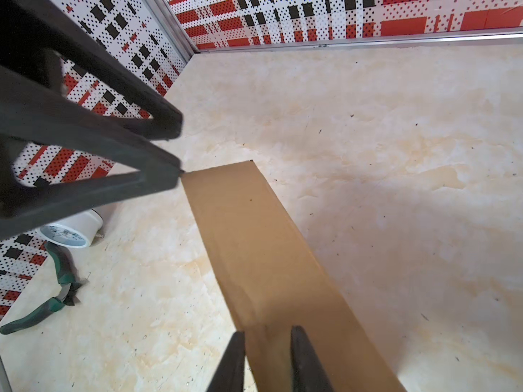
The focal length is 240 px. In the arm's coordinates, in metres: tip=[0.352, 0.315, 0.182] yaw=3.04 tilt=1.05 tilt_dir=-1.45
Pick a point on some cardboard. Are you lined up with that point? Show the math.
Cardboard: pixel (278, 289)
Going straight down, the gripper lands at: (268, 347)
Gap right in the picture ≈ 0.005 m
Gap up in the picture ≈ 0.023 m
Picture right, in the arm's axes = (cos(yaw), sin(yaw)) = (cos(3.04), sin(3.04)) = (-0.995, 0.101)
Picture up, in the arm's axes = (-sin(yaw), cos(yaw)) = (-0.101, -0.995)
Move = gap right · picture right + gap up · picture up = 0.005 · (-0.995, 0.101) + 0.023 · (-0.101, -0.995) = (-0.007, -0.022) m
New position = tip + move = (0.352, 0.315) + (-0.007, -0.022) = (0.345, 0.293) m
Length of the move = √((-0.007)² + (-0.022)²) = 0.023 m
Lined up (within 0.02 m)? 0.023 ≥ 0.02, so no
